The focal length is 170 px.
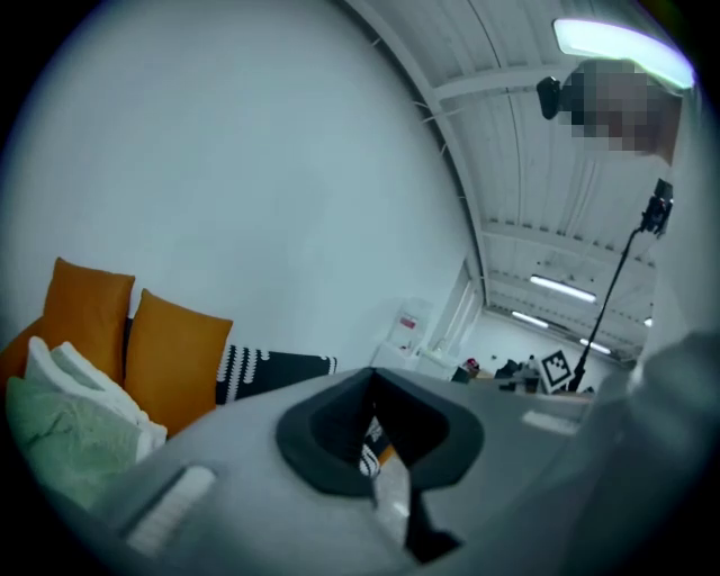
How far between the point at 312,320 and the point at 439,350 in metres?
2.43

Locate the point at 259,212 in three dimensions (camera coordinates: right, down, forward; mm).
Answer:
(-452, -331, 635)

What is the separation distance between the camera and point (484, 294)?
5141 millimetres

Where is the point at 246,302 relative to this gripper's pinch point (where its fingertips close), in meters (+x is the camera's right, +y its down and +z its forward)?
(-0.551, 0.013, 0.591)

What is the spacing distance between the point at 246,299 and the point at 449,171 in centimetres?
218.1

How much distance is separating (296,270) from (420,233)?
114.7cm

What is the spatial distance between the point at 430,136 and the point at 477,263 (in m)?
2.95

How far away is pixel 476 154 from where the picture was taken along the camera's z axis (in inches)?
50.30

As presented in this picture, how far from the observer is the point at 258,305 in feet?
2.43

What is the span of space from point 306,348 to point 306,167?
3.320ft

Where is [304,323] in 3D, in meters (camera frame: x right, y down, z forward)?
(-0.343, 0.207, 0.944)

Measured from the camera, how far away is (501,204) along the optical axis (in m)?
1.70

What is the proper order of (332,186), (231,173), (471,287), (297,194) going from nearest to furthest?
1. (231,173)
2. (297,194)
3. (332,186)
4. (471,287)

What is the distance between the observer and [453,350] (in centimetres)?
472.6

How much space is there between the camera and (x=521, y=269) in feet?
9.11

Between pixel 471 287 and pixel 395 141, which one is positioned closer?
pixel 395 141

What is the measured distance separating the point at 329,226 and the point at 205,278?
64.4cm

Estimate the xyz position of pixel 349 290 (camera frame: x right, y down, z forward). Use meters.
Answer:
(-0.092, 0.019, 1.110)

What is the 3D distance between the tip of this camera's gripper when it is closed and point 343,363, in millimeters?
1286

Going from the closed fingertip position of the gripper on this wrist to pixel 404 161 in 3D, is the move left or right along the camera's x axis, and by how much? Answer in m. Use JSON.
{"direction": "right", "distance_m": 0.300}

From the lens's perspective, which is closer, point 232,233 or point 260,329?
point 232,233

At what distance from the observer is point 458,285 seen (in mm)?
3482

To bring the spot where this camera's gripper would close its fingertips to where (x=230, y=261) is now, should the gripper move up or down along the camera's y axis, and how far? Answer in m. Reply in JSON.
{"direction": "up", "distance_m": 0.166}

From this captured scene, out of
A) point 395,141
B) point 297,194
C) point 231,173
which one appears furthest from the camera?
point 395,141

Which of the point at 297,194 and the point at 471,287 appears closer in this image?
the point at 297,194

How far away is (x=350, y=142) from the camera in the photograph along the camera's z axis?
0.79 meters

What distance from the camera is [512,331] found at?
535.0 centimetres
